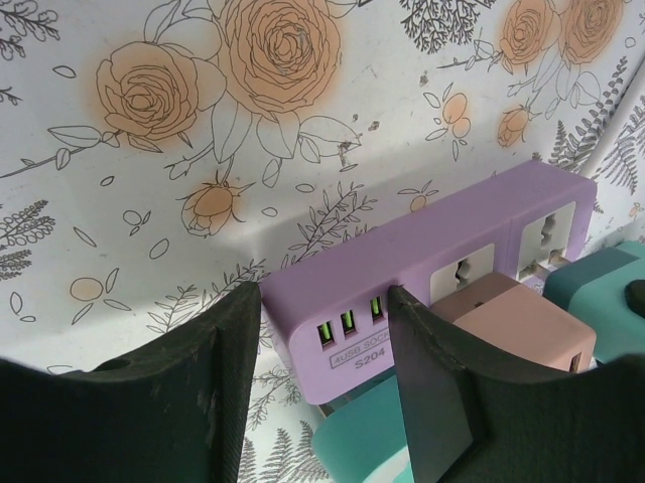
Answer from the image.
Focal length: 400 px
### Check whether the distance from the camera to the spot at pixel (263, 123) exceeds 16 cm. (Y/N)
N.

